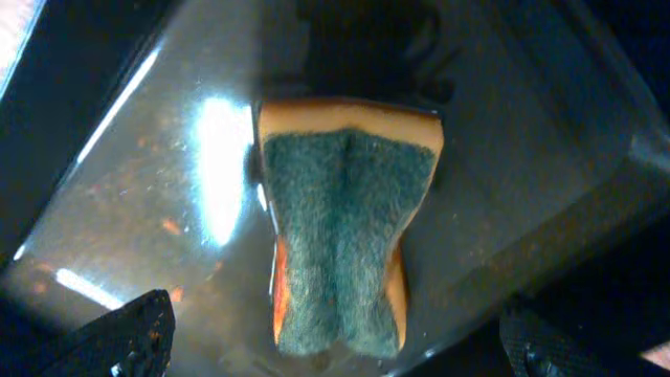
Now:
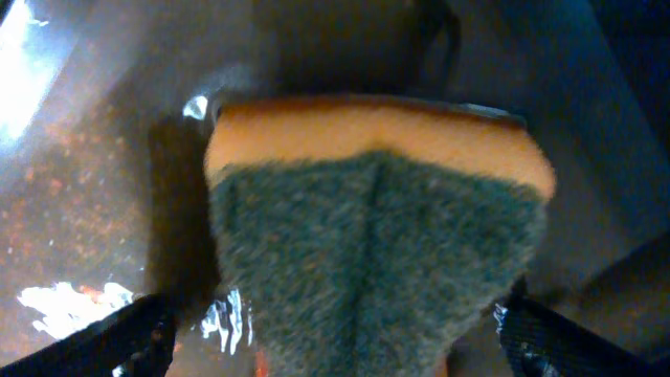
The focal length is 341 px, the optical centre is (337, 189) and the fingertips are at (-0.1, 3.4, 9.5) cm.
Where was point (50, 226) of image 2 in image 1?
[149, 177]
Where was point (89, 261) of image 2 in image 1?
[170, 201]
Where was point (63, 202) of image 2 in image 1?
[159, 161]
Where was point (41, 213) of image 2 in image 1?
[145, 168]
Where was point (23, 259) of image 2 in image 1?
[130, 198]
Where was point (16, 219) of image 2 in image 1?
[128, 172]
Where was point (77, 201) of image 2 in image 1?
[168, 160]
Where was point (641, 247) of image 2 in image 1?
[529, 188]
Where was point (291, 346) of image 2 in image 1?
[300, 236]
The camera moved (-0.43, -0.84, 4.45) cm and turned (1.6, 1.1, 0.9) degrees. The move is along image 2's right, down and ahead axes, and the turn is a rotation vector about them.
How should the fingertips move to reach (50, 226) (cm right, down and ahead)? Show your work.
Same point in image 1: (149, 177)
Lens distortion: small
Without the rotation = (149, 177) rotated by (-1.6, -1.1, -0.9) degrees = (140, 189)
Shift in x = 140 − 50 = 90 px
Pixels from centre = 140 − 337 = -197 px
Depth = (focal length × move right − pixels from centre × move ahead) ÷ shift = (341 × (-0.43) − (-197) × 4.45) ÷ 90 = (-146.63 − (-876.65)) ÷ 90 = 730.02 ÷ 90 = 8.1 cm
Right of the camera = (x − centre x) × depth ÷ focal length = (50 − 337) × 8.1 ÷ 341 = -6.8 cm
Down from the camera = (y − centre y) × depth ÷ focal length = (226 − 189) × 8.1 ÷ 341 = 0.9 cm
From the fingertips = (right, down, depth) − fingertips = (-6.8, 0.9, 8.1) − (-0.1, 3.4, 9.5) = (-6.7, -2.5, -1.4) cm
Between the fingers? no
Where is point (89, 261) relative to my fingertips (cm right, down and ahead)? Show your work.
Same point in image 1: (170, 201)
Lens distortion: small
Without the rotation = (170, 201) rotated by (-1.6, -1.1, -0.9) degrees = (162, 213)
Shift in x = 162 − 89 = 73 px
Pixels from centre = 162 − 337 = -175 px
Depth = (focal length × move right − pixels from centre × move ahead) ÷ shift = (341 × (-0.43) − (-175) × 4.45) ÷ 73 = (-146.63 − (-778.75)) ÷ 73 = 632.12 ÷ 73 = 8.7 cm
Right of the camera = (x − centre x) × depth ÷ focal length = (89 − 337) × 8.7 ÷ 341 = -6.3 cm
Down from the camera = (y − centre y) × depth ÷ focal length = (261 − 189) × 8.7 ÷ 341 = 1.8 cm
From the fingertips = (right, down, depth) − fingertips = (-6.3, 1.8, 8.7) − (-0.1, 3.4, 9.5) = (-6.2, -1.6, -0.8) cm
Between the fingers? no
